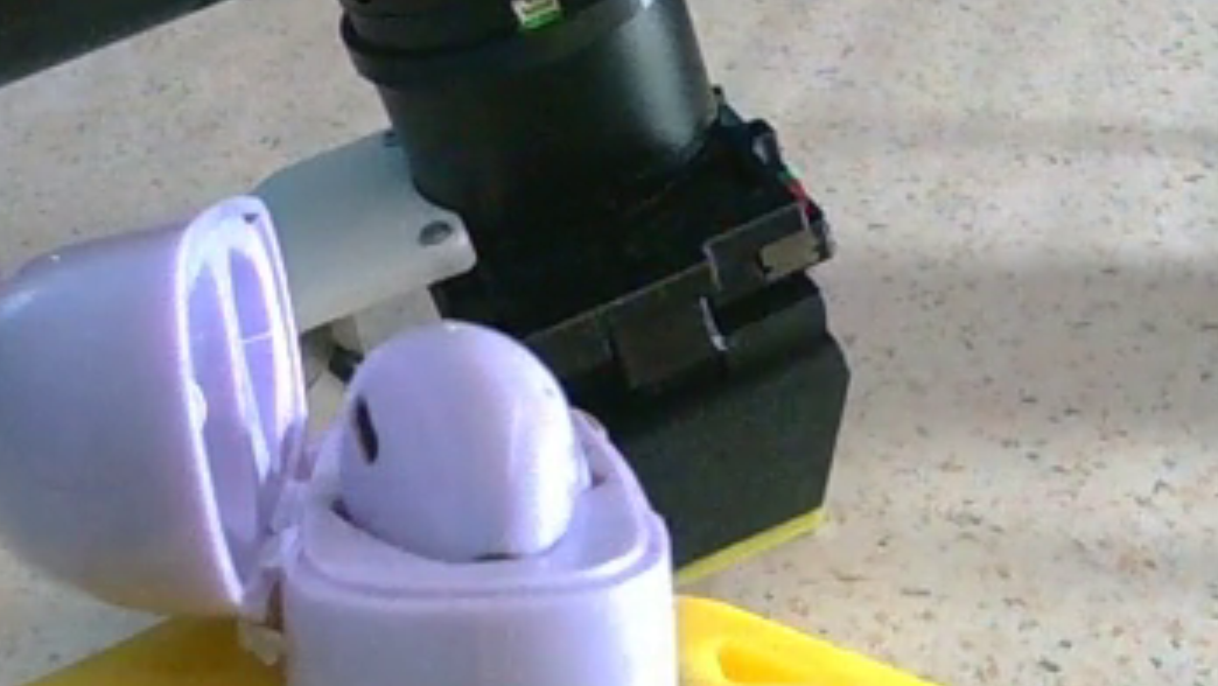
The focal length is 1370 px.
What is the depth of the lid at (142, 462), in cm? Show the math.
True size ~ 1.8 cm
Edges: (98, 241), (173, 615)
Size in pixels = sqrt((173 - 98)**2 + (615 - 241)**2) = 381 px
Distance = focal length * true size / size in pixels = 1370 * 1.8 / 381 = 6.5 cm
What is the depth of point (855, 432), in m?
0.34
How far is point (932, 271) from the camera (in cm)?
38.8
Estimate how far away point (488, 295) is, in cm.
22.5
